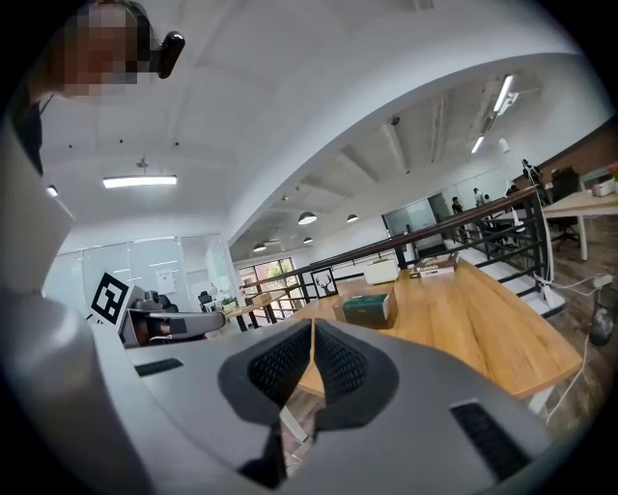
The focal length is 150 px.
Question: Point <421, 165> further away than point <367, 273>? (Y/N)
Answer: Y.

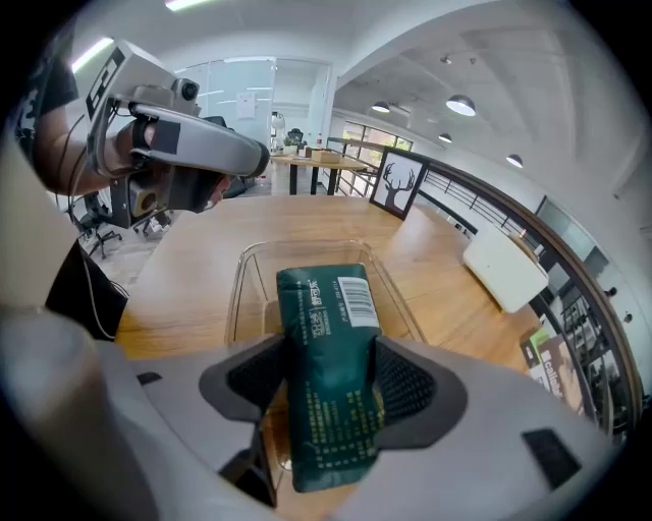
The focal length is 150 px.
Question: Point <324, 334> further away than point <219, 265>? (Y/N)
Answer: N.

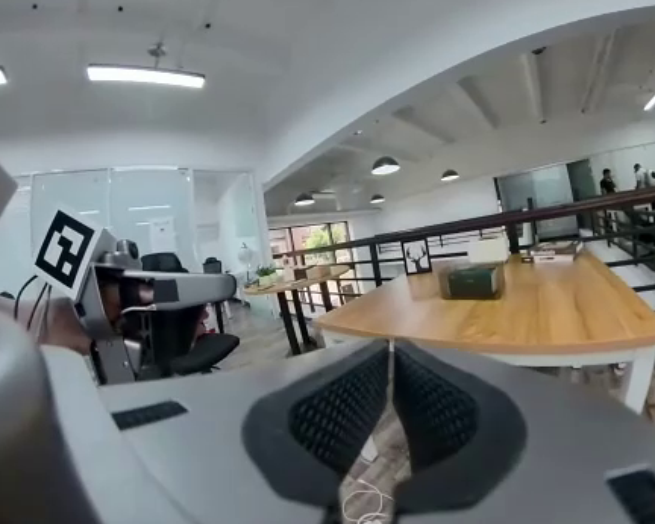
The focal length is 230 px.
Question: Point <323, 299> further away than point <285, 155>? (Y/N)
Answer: N.

